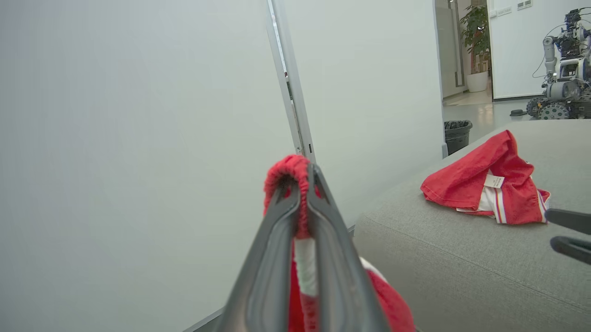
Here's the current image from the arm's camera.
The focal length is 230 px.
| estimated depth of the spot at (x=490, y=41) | 319.4 centimetres |
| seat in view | yes |
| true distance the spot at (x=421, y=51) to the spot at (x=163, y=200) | 134.6 centimetres |
